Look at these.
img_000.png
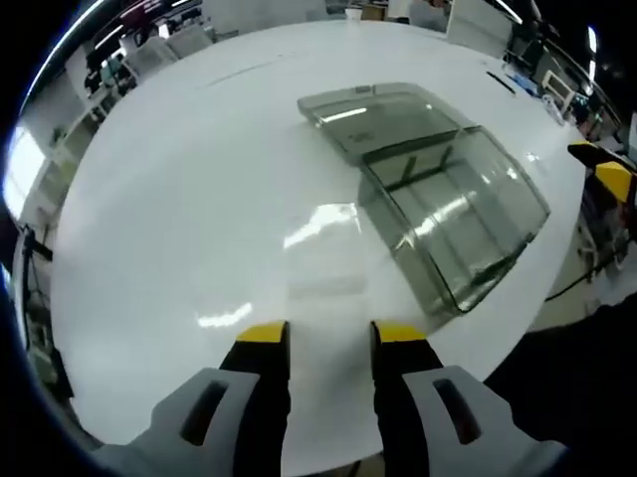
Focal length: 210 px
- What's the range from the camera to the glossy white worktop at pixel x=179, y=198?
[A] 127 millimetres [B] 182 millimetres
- B
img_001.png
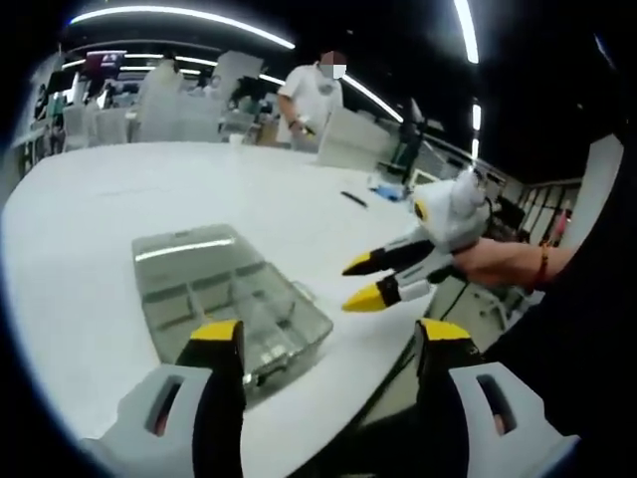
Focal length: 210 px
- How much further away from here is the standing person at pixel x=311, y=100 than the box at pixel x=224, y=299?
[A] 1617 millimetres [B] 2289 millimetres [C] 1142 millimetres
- C
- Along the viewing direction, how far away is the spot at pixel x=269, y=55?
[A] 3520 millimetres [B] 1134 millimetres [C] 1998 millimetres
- A
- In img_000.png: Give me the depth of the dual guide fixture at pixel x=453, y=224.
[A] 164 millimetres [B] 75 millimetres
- A
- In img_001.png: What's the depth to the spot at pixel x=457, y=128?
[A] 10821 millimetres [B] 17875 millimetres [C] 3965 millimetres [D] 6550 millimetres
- C
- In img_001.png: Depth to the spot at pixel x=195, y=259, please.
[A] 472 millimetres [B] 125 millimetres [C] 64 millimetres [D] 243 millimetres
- D
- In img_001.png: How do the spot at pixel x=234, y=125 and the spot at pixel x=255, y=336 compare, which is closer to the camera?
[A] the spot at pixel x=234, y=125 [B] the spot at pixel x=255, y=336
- B
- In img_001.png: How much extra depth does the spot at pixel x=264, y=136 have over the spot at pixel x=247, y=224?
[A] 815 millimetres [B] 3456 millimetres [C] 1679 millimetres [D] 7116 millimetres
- B
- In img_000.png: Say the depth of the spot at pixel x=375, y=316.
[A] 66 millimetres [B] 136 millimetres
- B
